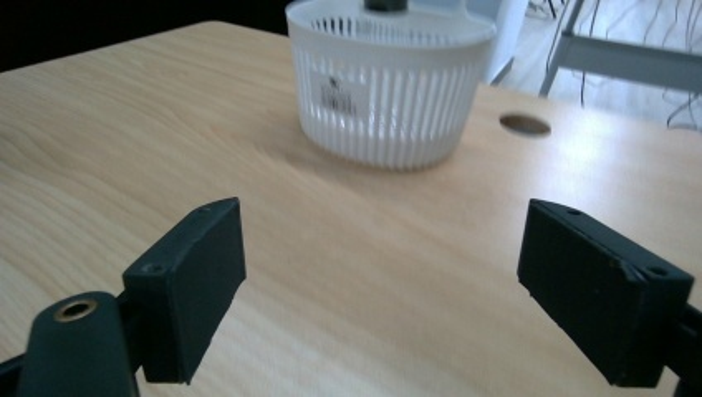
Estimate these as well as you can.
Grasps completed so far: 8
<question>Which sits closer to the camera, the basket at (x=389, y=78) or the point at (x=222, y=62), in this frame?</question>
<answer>the basket at (x=389, y=78)</answer>
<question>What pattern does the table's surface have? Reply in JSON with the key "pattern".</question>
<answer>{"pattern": "wood grain"}</answer>
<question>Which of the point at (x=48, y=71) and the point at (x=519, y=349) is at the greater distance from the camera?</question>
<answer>the point at (x=48, y=71)</answer>
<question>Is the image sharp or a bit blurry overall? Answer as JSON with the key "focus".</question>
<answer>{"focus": "a bit blurry"}</answer>
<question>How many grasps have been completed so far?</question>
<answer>8 grasps</answer>
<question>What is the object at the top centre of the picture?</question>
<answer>It is a white plastic basket with slotted sides.</answer>
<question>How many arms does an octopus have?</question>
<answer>An octopus has eight arms.</answer>
